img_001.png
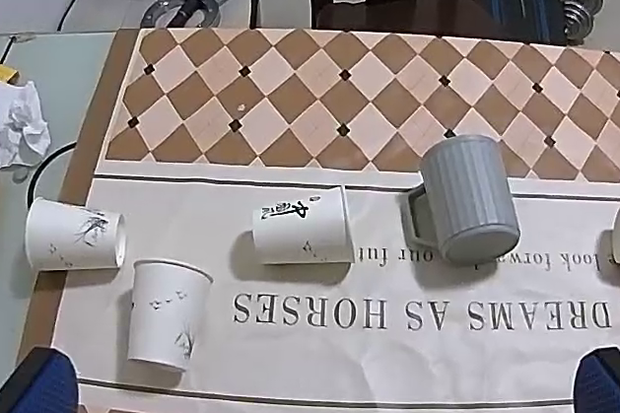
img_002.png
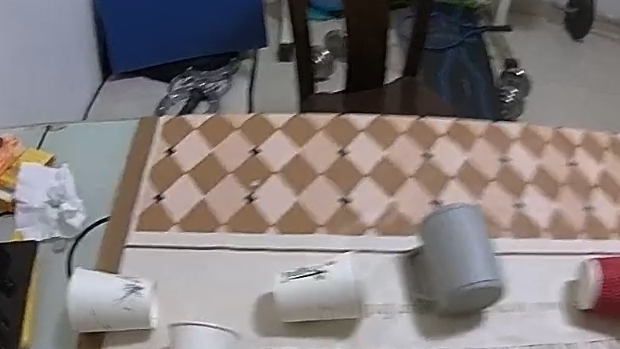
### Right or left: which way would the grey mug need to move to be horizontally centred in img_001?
left

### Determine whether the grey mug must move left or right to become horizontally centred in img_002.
left

